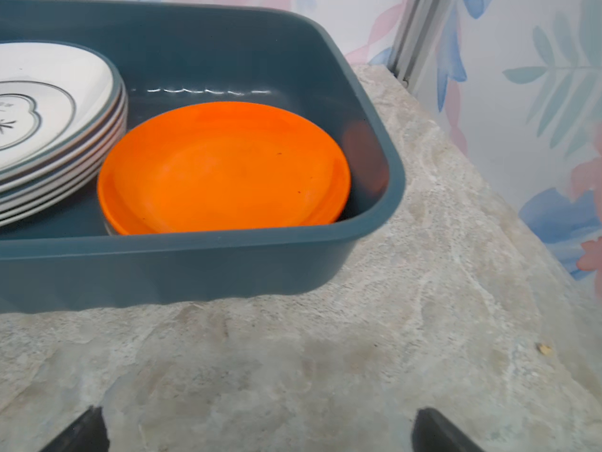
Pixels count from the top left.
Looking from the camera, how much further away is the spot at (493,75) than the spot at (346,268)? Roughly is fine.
137 mm
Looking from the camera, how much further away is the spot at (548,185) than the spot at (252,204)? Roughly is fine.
105 mm
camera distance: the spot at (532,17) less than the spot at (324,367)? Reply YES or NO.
NO
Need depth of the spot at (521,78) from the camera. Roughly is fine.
327 mm
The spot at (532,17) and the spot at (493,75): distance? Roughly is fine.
49 mm
